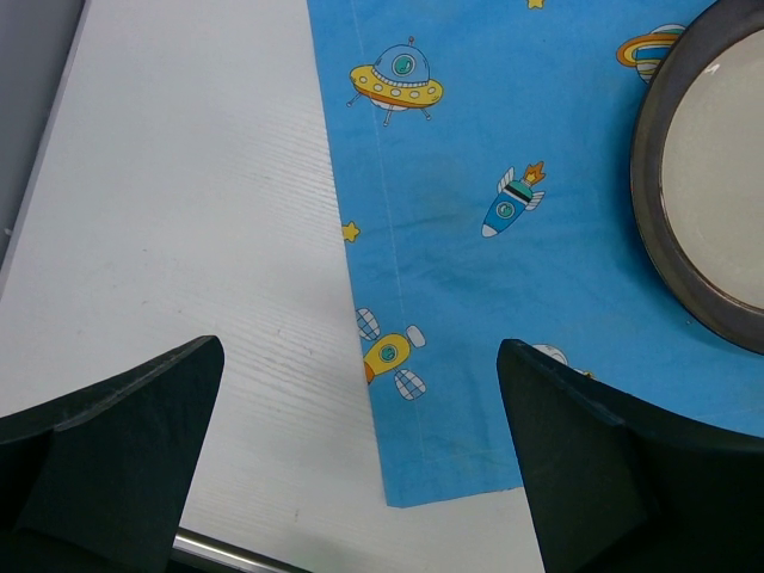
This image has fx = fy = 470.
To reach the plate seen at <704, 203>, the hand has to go right.
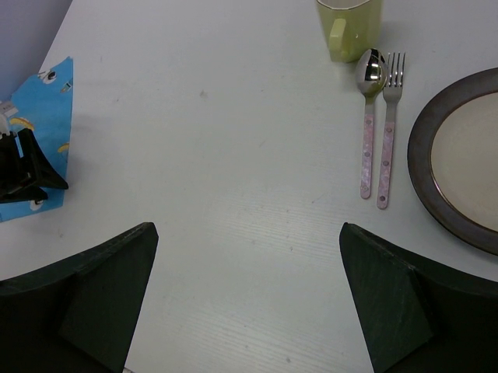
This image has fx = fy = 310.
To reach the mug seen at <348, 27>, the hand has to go right.
